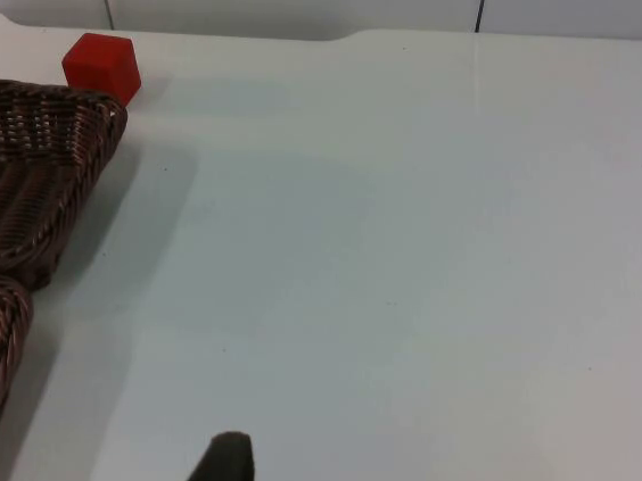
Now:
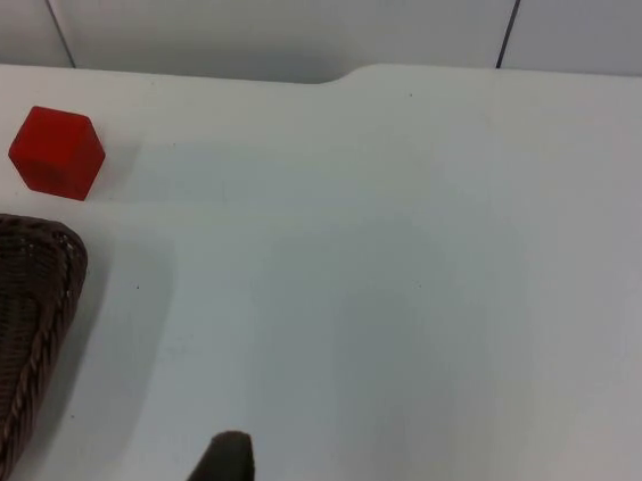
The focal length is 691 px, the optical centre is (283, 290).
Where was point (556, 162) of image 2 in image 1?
[527, 90]
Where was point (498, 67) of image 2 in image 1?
[476, 31]
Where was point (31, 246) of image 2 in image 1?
[79, 111]
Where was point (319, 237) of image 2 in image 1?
[324, 137]
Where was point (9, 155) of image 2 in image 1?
[63, 63]
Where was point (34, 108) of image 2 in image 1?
[86, 33]
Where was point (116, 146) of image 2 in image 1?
[151, 77]
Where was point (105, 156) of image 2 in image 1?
[141, 83]
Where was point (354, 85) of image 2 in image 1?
[355, 42]
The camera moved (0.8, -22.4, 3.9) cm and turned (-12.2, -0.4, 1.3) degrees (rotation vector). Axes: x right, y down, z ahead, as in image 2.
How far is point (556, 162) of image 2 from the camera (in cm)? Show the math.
Same point in image 1: (527, 90)
Lens distortion: small
Corrected for the turn = (527, 90) rotated by (12.2, 0.4, -1.3) degrees = (549, -90)
Disparity in y = -90 - 162 = -252 px
Pixels from centre = -90 - 290 = -380 px
Depth = (focal length · move down - pixels from centre · move ahead) / disparity = (691 · (-22.4) - (-380) · 3.9) / (-252) = (-15478.4 - (-1482)) / (-252) = -13996.4 / (-252) = 55.5 cm
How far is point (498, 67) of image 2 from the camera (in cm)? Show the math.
Same point in image 1: (476, 31)
Lens distortion: small
Corrected for the turn = (476, 31) rotated by (12.2, 0.4, -1.3) degrees = (495, -160)
Disparity in y = -160 - 67 = -227 px
Pixels from centre = -160 - 290 = -450 px
Depth = (focal length · move down - pixels from centre · move ahead) / disparity = (691 · (-22.4) - (-450) · 3.9) / (-227) = (-15478.4 - (-1755)) / (-227) = -13723.4 / (-227) = 60.5 cm
